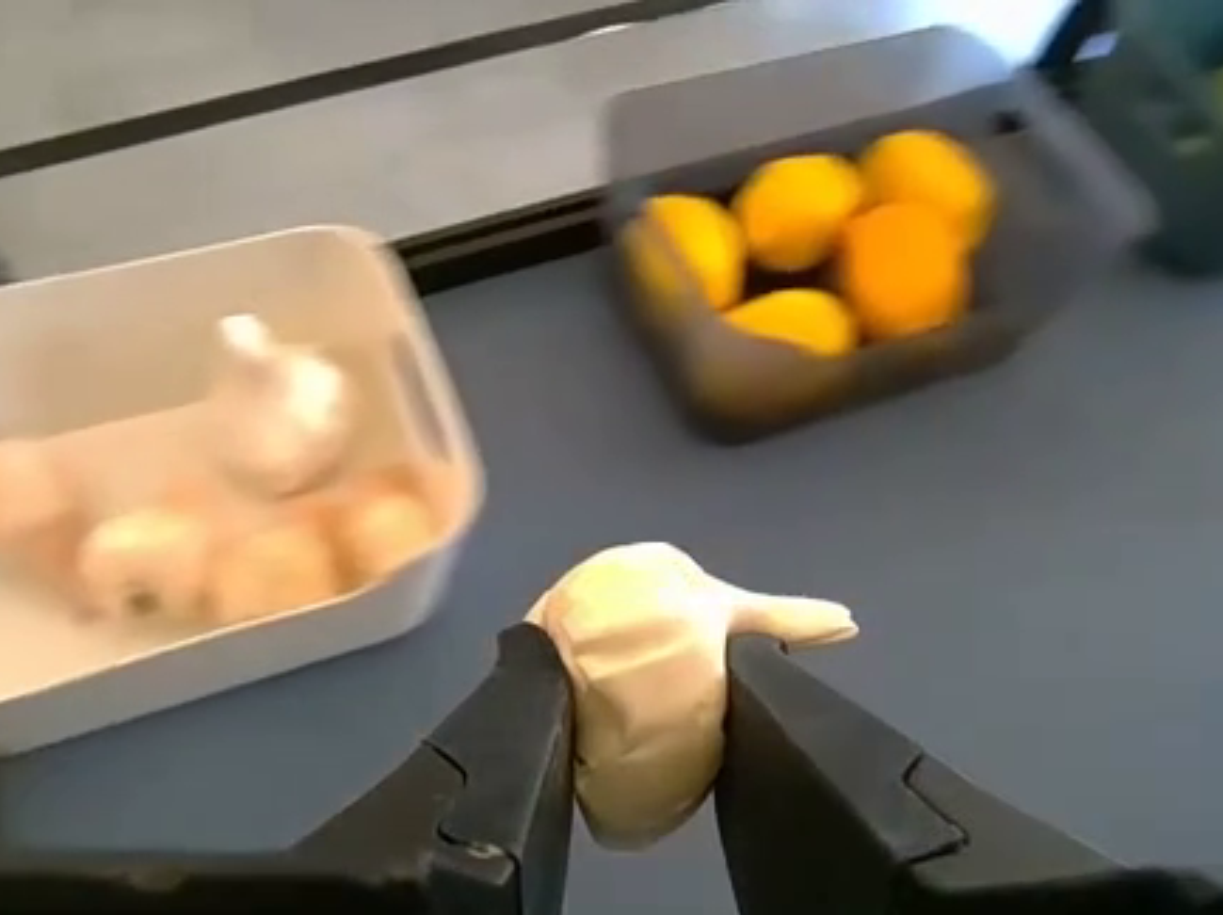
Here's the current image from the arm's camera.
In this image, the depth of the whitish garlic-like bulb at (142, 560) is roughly 29.8 cm.
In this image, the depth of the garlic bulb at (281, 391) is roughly 33.2 cm.
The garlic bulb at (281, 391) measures 5.6 cm across.
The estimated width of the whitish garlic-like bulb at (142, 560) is 4.1 cm.
